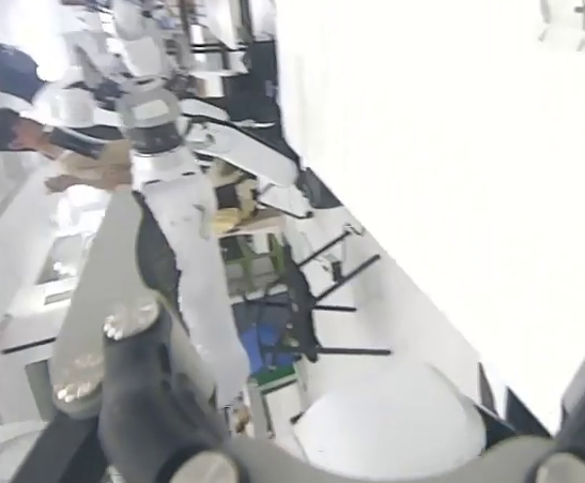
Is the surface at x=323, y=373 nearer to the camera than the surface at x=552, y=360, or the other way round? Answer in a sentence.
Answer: Of the surface at x=552, y=360 and the surface at x=323, y=373, nearest the camera position is the surface at x=552, y=360.
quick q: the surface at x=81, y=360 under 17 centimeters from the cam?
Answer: Yes
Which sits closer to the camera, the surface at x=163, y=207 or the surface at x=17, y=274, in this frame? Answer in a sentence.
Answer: Out of the surface at x=163, y=207 and the surface at x=17, y=274, closest to the camera is the surface at x=163, y=207.
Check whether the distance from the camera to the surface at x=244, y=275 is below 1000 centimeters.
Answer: Yes
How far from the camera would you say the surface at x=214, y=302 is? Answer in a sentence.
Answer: From where the picture was taken, the surface at x=214, y=302 is about 79.7 centimeters away.
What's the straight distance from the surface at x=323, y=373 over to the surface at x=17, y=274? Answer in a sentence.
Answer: Measured in 3D, the distance from the surface at x=323, y=373 to the surface at x=17, y=274 is 357.0 centimeters.
